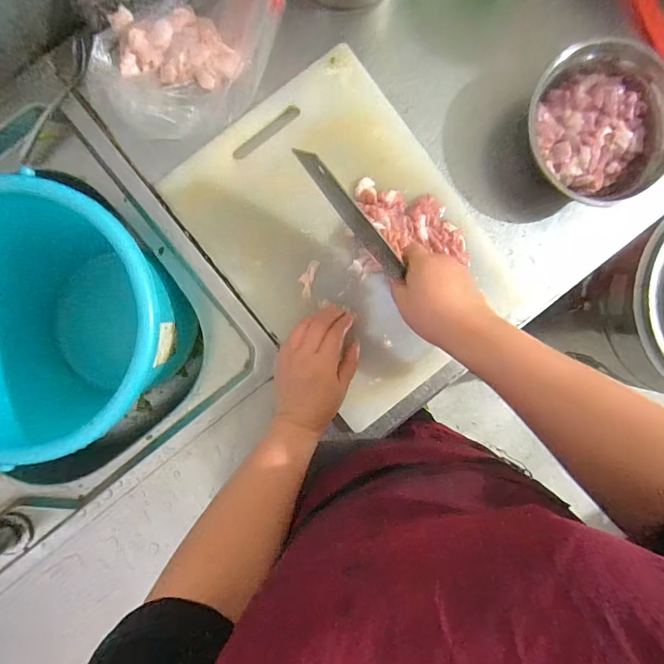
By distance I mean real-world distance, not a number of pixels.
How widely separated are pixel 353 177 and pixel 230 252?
0.568 ft

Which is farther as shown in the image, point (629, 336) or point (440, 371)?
point (629, 336)

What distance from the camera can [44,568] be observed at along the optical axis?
0.490m

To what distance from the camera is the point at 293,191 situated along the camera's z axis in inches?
18.63

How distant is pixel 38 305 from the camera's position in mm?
556

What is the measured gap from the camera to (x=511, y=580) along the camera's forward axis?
16.2cm

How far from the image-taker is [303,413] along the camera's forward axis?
0.412 metres

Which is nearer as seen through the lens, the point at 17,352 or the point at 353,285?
the point at 353,285

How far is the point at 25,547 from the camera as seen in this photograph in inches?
18.87

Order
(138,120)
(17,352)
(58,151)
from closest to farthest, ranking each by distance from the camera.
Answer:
1. (138,120)
2. (58,151)
3. (17,352)

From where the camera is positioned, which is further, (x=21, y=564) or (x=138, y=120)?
(x=21, y=564)

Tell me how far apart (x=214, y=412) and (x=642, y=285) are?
29.01 inches

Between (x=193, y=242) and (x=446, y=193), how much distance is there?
312mm

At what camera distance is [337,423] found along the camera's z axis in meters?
0.490

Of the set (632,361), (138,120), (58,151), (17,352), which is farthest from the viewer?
(632,361)

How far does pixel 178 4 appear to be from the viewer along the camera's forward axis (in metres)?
0.438

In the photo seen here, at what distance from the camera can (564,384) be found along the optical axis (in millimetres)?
308

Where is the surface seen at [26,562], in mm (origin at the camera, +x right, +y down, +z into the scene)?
(-369, 279, 482)

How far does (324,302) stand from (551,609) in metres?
0.369

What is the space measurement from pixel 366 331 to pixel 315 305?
7.1 centimetres

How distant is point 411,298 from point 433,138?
0.803 ft

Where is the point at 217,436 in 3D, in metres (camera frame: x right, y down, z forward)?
(-0.141, 0.129, 0.489)

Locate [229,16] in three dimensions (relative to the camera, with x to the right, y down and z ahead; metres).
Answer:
(-0.115, -0.354, 0.448)
